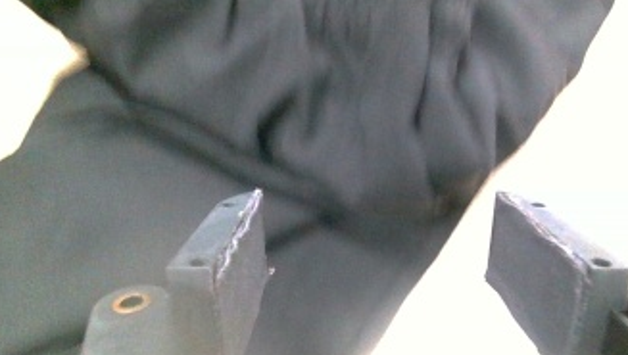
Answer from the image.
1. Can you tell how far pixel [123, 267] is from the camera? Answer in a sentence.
It's roughly 17.2 cm from the lens.
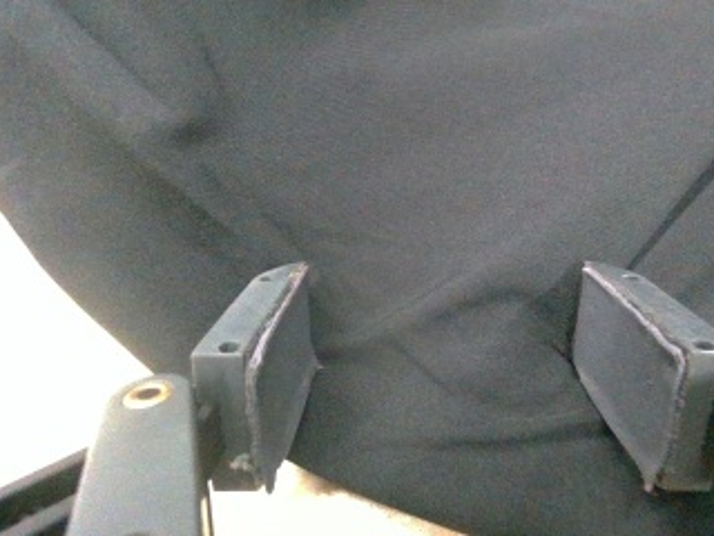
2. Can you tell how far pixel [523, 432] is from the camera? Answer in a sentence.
It's roughly 9.2 cm from the lens.
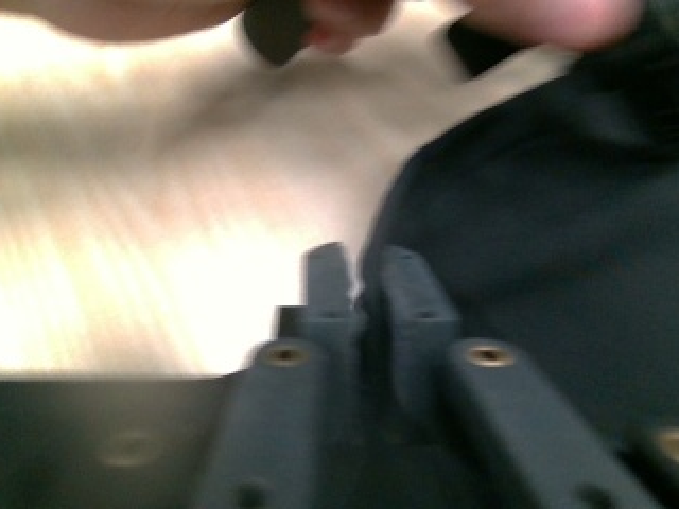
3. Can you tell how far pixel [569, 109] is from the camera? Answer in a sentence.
It's roughly 17.0 cm from the lens.
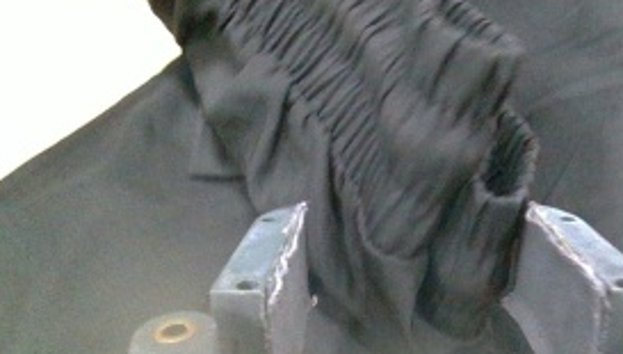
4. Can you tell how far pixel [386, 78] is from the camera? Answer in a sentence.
It's roughly 11.3 cm from the lens.
